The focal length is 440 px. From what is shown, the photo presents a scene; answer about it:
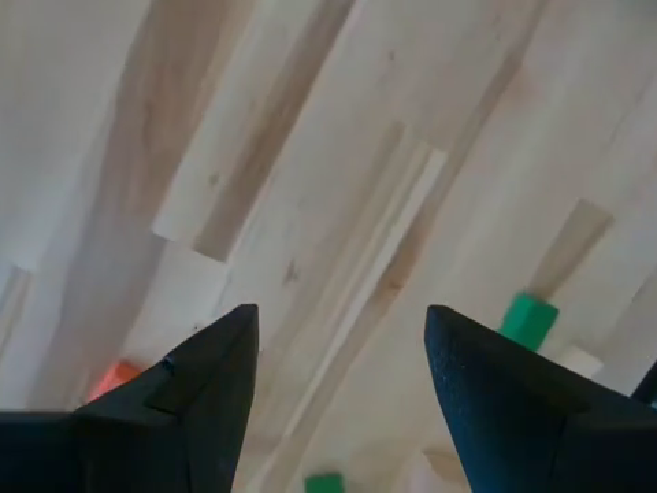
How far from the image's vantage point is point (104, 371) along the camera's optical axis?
249mm

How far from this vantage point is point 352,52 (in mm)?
236

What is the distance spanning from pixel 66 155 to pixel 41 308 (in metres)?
0.085

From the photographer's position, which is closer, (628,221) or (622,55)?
(622,55)

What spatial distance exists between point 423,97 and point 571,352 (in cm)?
20.3

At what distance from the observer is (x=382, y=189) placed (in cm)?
25.8

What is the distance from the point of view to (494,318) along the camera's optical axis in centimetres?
29.7

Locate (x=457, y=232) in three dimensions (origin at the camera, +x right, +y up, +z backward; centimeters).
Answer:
(7.9, 0.9, -27.6)

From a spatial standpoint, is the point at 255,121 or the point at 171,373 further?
the point at 255,121

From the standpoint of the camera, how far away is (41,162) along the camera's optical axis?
0.216m

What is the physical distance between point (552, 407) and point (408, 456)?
0.913 feet

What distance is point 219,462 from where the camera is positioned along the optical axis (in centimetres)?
7.2

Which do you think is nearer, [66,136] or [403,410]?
[66,136]

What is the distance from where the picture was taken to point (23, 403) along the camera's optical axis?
0.244 meters

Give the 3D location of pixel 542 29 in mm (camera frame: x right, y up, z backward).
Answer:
(121, 123, -255)

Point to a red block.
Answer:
(117, 377)

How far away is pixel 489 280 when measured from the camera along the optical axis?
11.38 inches

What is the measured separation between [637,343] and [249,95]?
32.1cm
